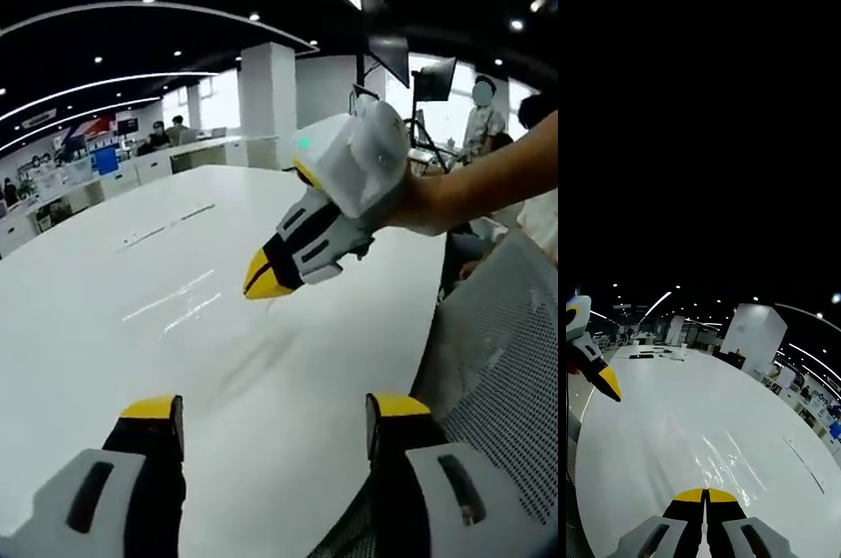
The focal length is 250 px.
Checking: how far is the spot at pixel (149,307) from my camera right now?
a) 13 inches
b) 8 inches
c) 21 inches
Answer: a
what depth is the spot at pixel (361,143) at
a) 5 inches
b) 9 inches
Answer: a
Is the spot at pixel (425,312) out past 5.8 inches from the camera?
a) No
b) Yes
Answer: b
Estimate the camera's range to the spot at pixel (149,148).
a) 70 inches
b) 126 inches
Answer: b
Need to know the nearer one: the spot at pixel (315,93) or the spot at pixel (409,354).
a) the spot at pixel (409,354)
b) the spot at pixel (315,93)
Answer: a
